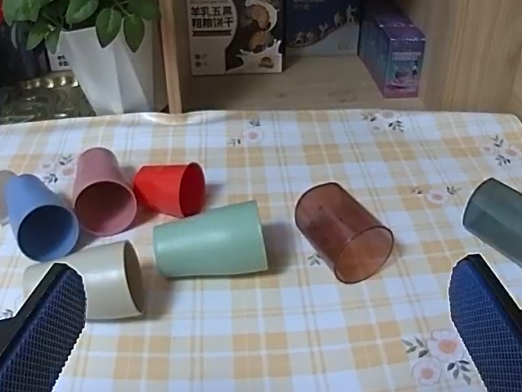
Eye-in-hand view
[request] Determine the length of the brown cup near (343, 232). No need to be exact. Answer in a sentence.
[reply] The estimate for the length of the brown cup near (343, 232) is 11 centimetres.
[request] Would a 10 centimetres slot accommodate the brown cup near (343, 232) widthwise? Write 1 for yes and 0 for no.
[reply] 1
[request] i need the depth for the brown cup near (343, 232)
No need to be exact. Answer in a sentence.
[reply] From the viewpoint of this photo, the brown cup near (343, 232) is 47 centimetres away.
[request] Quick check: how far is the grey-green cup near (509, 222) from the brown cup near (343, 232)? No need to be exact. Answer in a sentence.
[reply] The actual distance between the grey-green cup near (509, 222) and the brown cup near (343, 232) is close to 19 centimetres.
